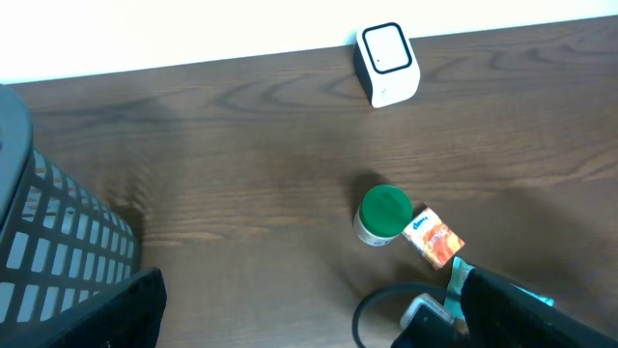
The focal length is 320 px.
**Along the gripper's pointing direction, how far is the fingertip plane from the orange snack wrapper?**
294mm.

**Should the end effector go left or right so it's aligned with the orange snack wrapper?**
Right.

